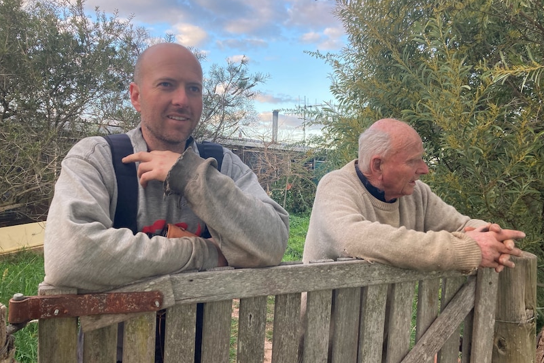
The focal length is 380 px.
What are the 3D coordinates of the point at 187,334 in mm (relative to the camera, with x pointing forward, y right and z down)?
(1449, -322, 583)

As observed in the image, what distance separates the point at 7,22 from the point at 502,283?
6.68 metres

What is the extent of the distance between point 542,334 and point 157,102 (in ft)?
9.38

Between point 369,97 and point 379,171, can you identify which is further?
point 369,97

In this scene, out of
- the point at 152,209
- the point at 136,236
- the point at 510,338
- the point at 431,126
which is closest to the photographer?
the point at 136,236

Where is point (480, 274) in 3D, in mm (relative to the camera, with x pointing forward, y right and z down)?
(2024, 1115, 500)

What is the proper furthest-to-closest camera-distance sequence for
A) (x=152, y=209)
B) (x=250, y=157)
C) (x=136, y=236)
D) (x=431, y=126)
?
(x=250, y=157), (x=431, y=126), (x=152, y=209), (x=136, y=236)

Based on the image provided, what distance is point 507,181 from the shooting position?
254 cm

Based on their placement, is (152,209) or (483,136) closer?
(152,209)

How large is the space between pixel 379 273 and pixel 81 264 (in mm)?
1252

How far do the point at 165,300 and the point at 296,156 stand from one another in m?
9.99

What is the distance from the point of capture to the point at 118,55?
6.72 meters

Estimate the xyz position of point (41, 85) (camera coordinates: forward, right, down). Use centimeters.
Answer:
(573, -342, -142)

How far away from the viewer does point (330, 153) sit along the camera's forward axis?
17.7 feet

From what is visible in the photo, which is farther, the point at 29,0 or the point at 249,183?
the point at 29,0

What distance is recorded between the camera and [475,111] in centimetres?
264

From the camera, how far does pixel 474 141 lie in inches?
94.5

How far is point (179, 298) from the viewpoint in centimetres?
139

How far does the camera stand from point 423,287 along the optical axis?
1.93m

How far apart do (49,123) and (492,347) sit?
6.32 metres

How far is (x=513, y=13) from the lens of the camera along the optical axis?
256cm

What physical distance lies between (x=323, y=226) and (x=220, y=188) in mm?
755

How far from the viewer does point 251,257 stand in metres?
1.49
